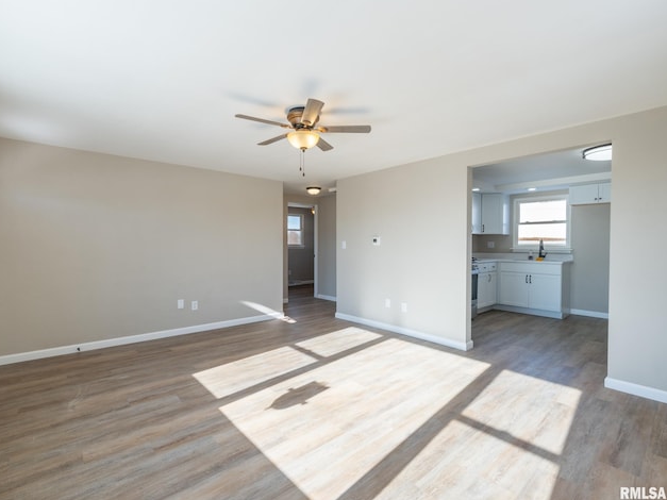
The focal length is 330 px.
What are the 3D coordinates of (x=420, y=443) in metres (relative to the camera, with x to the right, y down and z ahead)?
(0.56, 1.24, 2.10)

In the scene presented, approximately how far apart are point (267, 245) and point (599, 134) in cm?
444

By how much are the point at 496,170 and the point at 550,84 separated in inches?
112

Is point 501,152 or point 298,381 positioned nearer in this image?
point 298,381

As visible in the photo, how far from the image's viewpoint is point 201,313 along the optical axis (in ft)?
15.8

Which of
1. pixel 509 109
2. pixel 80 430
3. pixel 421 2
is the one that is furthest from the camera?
pixel 509 109

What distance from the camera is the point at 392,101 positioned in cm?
252

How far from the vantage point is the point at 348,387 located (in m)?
2.87

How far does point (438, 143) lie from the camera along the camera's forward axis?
3.58m

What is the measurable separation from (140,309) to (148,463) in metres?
2.82

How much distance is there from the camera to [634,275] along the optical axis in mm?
2771

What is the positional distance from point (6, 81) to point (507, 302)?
22.9 ft

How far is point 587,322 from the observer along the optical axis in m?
5.21

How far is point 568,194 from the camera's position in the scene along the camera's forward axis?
5850mm

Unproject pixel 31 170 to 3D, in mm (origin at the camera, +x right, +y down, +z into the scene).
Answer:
(-3313, -869, 3550)

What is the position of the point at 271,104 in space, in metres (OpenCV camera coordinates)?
(-0.48, -1.14, 2.55)

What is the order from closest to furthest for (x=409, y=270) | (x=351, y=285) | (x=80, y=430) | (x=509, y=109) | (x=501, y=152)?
1. (x=80, y=430)
2. (x=509, y=109)
3. (x=501, y=152)
4. (x=409, y=270)
5. (x=351, y=285)

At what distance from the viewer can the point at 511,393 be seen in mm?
2787

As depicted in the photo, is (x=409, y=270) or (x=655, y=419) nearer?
(x=655, y=419)

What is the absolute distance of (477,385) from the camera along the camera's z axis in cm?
293

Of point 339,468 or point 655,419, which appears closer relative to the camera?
point 339,468

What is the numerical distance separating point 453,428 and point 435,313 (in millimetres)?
2036

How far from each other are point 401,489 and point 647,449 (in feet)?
5.35
